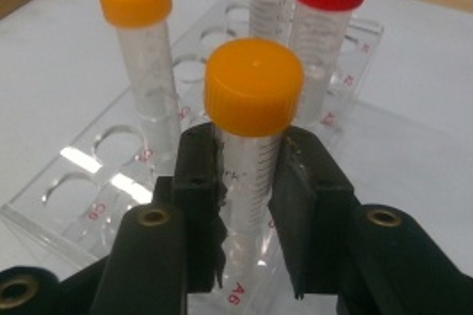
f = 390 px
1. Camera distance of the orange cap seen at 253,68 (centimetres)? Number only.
6.6
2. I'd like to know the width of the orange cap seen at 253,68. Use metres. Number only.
0.016
